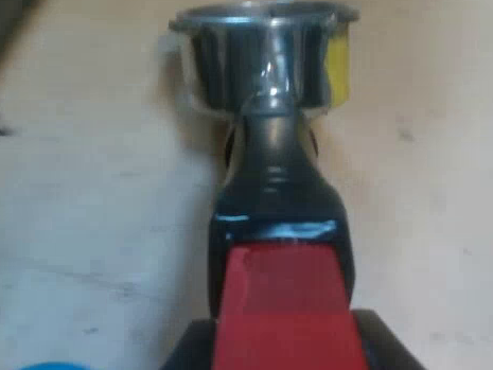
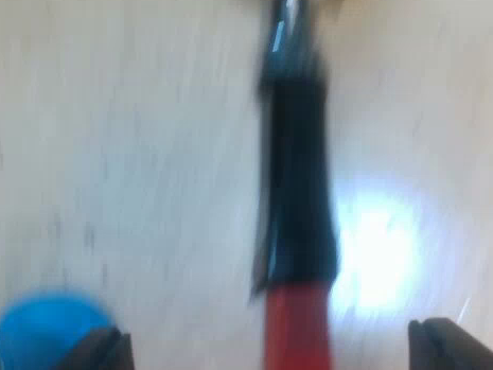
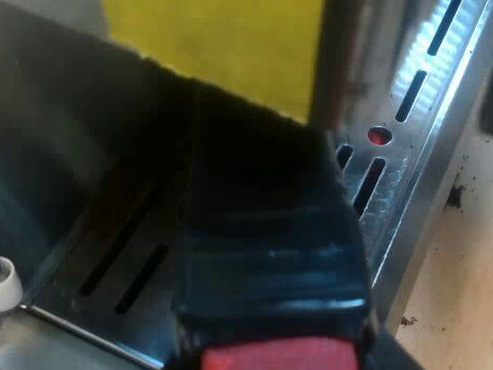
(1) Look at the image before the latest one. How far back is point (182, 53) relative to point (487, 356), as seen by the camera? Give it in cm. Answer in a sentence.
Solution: I'd say 16 cm.
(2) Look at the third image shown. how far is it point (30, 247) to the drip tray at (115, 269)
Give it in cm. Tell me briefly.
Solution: Roughly 3 cm in a straight line.
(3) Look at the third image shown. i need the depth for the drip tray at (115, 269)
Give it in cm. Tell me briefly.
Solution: 24 cm.
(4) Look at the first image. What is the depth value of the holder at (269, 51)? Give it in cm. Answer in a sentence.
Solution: The depth is 19 cm.
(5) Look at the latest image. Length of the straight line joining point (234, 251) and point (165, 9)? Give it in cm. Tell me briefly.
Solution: Just about 3 cm.
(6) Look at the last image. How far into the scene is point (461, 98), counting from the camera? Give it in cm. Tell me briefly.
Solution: Roughly 30 cm from the viewpoint.
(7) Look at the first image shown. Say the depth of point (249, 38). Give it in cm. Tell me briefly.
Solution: Close to 19 cm.
